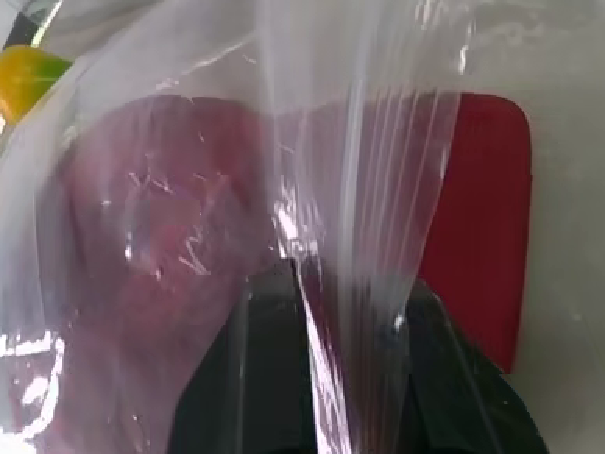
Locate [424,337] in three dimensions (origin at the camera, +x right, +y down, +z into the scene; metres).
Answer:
(0.014, 0.013, 0.074)

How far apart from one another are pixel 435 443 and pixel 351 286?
25 mm

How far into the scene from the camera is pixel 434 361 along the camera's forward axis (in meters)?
0.07

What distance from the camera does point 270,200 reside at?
104mm

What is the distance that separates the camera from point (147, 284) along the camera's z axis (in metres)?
0.11

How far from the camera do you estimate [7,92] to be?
17.69 inches

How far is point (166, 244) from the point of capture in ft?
0.37

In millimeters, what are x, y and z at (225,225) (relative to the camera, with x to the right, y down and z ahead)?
(-14, 0, 109)

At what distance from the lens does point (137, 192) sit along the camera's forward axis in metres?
0.12

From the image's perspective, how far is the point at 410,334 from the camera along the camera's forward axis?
0.07 metres

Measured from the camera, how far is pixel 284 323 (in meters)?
0.07

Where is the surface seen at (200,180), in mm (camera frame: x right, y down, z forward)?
(-19, -9, 116)

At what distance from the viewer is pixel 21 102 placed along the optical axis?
0.45 m
